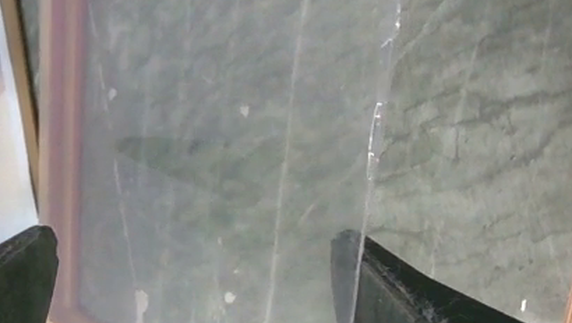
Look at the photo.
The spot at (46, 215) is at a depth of 0.386 m.
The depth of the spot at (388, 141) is 0.235 m.
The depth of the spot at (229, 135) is 0.292 m.
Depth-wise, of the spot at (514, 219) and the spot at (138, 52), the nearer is the spot at (514, 219).
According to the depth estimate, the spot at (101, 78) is 0.362 m from the camera.
